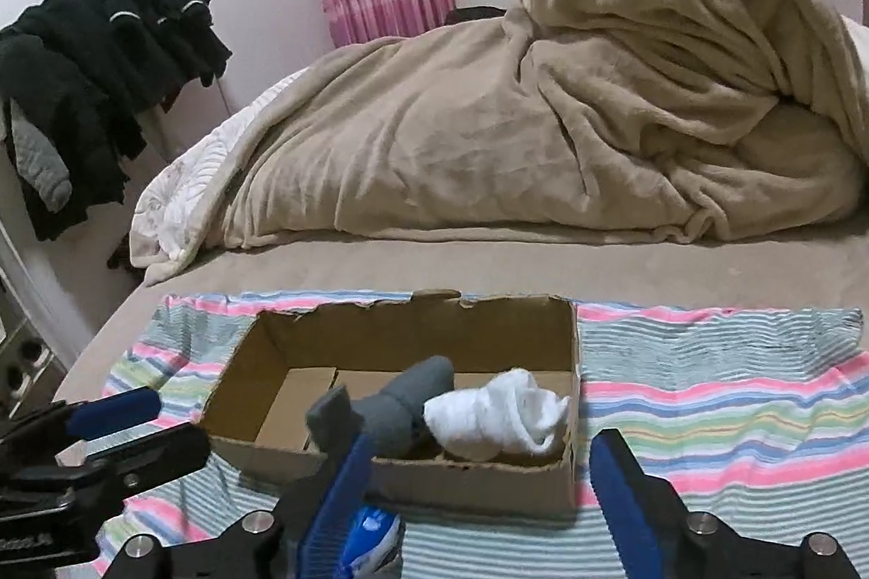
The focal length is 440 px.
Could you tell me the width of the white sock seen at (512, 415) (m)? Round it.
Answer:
Roughly 0.04 m
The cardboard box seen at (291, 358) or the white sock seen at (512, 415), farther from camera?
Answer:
The cardboard box
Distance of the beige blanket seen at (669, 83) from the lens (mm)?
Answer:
Roughly 377 mm
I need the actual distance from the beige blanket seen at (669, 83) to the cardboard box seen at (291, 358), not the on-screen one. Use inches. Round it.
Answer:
Roughly 18 in
